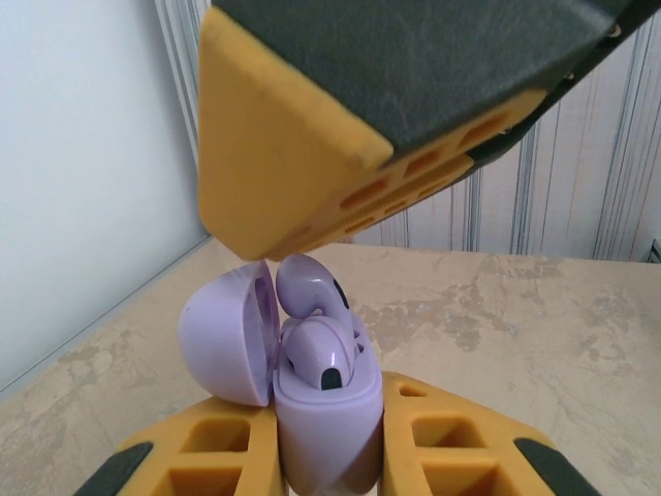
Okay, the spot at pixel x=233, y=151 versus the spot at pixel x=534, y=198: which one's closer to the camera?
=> The spot at pixel x=233, y=151
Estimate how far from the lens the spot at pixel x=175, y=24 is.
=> 66.4 centimeters
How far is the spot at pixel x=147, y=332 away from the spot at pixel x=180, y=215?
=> 34.6 centimeters
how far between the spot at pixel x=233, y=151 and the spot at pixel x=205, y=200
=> 1.5 centimeters
